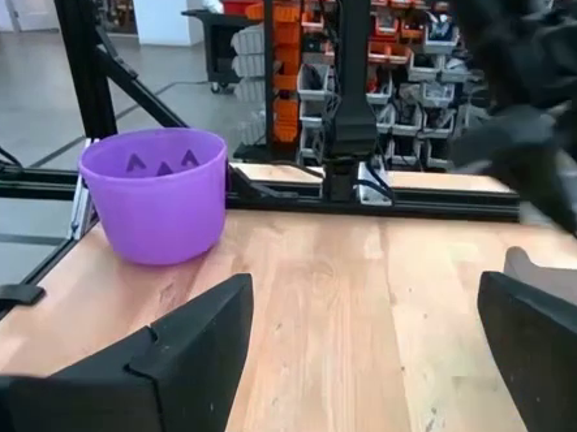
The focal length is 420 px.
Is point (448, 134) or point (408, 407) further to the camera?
point (448, 134)

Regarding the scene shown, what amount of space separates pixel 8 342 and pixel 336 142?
17.54 inches

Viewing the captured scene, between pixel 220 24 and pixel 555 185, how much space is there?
144.65 inches

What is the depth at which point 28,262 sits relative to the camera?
6.488 ft

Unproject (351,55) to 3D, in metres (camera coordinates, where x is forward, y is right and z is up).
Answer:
(0.547, 0.083, 0.211)

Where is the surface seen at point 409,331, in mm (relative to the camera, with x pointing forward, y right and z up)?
(449, 133, -126)

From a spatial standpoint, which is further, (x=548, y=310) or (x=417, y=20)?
(x=417, y=20)

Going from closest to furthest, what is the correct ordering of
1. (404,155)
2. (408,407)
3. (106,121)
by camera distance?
(408,407) < (106,121) < (404,155)

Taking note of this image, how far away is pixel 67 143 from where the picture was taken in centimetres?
301.8

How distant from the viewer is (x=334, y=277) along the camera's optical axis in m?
0.531

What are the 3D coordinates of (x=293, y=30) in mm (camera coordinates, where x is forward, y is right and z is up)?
(2421, 36, 1066)

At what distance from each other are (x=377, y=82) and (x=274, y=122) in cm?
77.2

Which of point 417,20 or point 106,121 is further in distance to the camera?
point 417,20

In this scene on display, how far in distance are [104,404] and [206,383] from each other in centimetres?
2.9

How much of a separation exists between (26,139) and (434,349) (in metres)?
3.361

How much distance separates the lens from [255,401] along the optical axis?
37.6cm

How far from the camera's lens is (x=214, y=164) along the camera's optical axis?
0.508 meters

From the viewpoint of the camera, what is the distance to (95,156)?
54.4cm

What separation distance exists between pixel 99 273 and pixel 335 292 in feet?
0.957

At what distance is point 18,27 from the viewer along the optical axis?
555.5 centimetres

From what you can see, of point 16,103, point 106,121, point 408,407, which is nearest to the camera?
point 408,407

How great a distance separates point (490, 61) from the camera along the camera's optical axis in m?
0.274

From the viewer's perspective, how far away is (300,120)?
2517 mm
